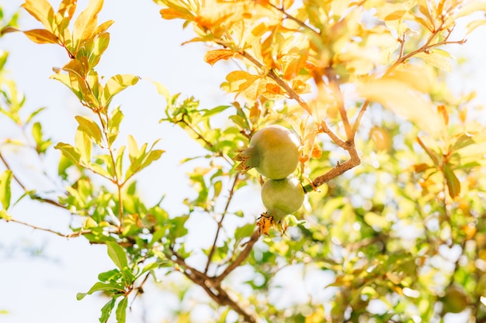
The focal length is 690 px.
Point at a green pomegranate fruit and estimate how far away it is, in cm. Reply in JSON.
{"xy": [271, 152], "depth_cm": 70.1}
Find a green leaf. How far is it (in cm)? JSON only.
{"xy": [102, 288], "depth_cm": 71.9}
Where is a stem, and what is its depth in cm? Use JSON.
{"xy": [115, 174], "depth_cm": 82.2}
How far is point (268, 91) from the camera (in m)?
0.705
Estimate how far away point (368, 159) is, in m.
1.122
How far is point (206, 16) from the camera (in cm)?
60.5
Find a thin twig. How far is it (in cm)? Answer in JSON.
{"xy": [220, 224], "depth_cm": 93.1}
